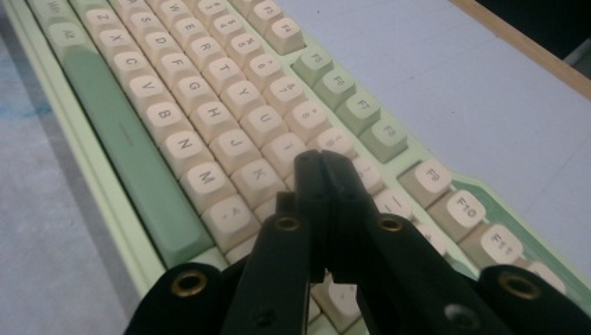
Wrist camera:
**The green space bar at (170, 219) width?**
0.017 meters.

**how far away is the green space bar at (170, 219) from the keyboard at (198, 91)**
0.065 meters.

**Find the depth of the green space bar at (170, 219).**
0.111 meters.

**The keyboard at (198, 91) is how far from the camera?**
0.144 meters.

